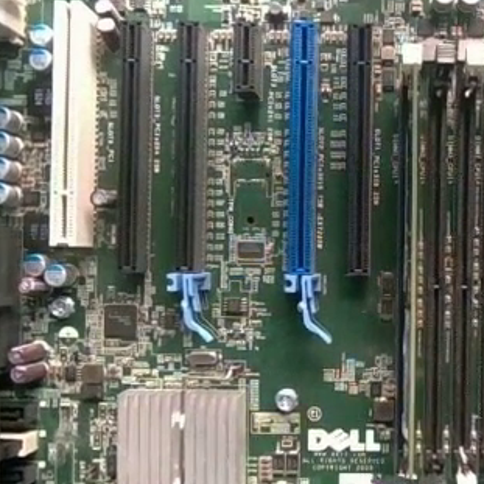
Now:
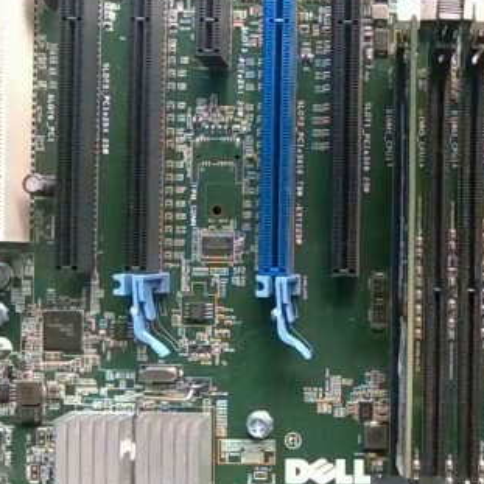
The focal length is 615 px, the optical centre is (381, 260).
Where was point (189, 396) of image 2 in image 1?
[227, 376]
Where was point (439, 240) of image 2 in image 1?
[437, 245]
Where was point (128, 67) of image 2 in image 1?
[176, 100]
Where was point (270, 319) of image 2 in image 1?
[296, 311]
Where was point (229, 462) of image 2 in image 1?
[261, 432]
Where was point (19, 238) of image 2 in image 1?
[86, 244]
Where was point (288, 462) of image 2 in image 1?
[310, 432]
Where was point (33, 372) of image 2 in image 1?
[96, 356]
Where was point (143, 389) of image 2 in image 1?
[189, 371]
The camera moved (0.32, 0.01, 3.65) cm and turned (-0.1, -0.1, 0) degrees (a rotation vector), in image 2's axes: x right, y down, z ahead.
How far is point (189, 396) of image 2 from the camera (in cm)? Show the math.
Match in image 1: (227, 376)
Lens distortion: small
Without the rotation = (227, 376) rotated by (0.1, 0.1, 0) degrees = (228, 375)
Disparity in x = 228 − 189 = 39 px
Pixels from centre = 228 − 381 = -153 px
Depth = (focal length × move right − pixels from centre × move ahead) / disparity = (615 × 0.32 − (-153) × 3.65) / 39 = (196.8 − (-558.45)) / 39 = 755.25 / 39 = 19.4 cm
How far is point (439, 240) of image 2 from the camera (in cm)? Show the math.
Match in image 1: (437, 245)
Lens distortion: small
Without the rotation = (437, 245) rotated by (0.1, 0.1, 0) degrees = (438, 244)
Disparity in y = 244 − 240 = 4 px, too small to triangulate
Depth ≈ 18.9 cm
